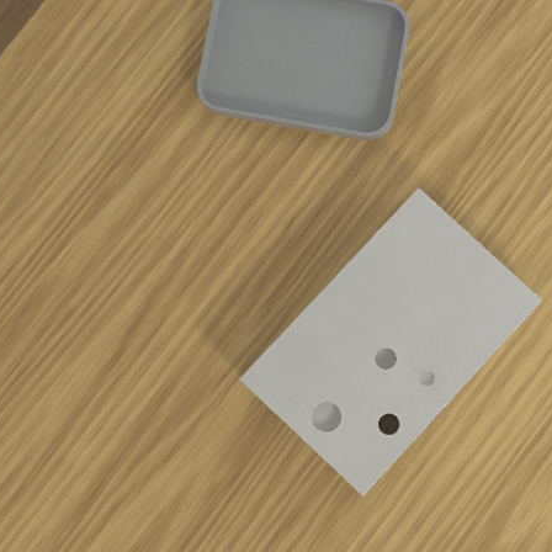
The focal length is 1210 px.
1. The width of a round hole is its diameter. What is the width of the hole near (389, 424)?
~0.6 in
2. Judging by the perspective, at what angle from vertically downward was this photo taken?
~8 deg
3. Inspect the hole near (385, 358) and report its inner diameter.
~0.6 in
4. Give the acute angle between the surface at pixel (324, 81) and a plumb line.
~90 deg
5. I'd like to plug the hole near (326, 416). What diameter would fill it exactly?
~0.8 in
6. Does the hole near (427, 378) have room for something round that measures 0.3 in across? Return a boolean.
true
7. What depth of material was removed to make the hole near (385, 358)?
~0.3 in
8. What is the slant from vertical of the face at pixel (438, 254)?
~90 deg
